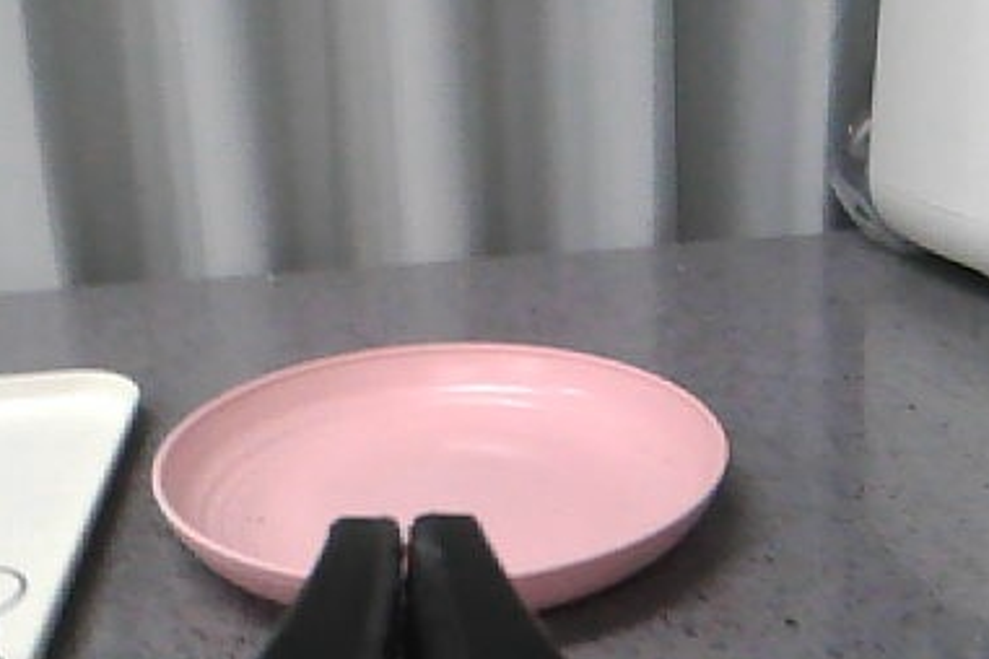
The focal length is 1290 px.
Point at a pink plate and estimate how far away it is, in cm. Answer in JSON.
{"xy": [447, 447], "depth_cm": 50.1}
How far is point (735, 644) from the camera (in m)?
0.373
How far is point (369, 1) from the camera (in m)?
0.765
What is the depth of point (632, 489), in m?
0.446
